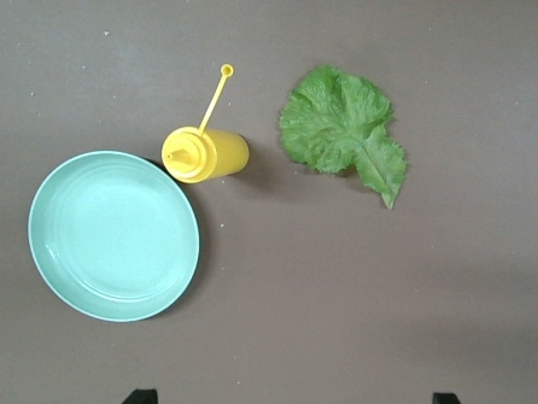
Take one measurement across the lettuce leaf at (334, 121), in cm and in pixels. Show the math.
Real size ~ 14.2 cm
Edge pixels: (288, 99), (403, 156)
Apparent size = sqrt((403 - 288)**2 + (156 - 99)**2) = 128 px
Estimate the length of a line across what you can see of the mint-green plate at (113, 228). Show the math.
Real size ~ 19.8 cm
Edge pixels: (50, 173), (176, 299)
Apparent size = sqrt((176 - 50)**2 + (299 - 173)**2) = 178 px
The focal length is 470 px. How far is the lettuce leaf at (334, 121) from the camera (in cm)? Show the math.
Distance = focal length * real size / apparent size = 470 * 14.2 / 128 = 52.1 cm
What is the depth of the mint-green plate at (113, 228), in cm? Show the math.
Distance = focal length * real size / apparent size = 470 * 19.8 / 178 = 52.3 cm
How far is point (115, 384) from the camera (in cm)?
59.1
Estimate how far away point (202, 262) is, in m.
0.559
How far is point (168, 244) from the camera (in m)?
0.549
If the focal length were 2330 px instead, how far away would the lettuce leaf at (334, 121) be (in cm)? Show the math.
Distance = focal length * real size / apparent size = 2330 * 14.2 / 128 = 258.5 cm
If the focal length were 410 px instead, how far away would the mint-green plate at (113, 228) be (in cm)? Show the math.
Distance = focal length * real size / apparent size = 410 * 19.8 / 178 = 45.6 cm
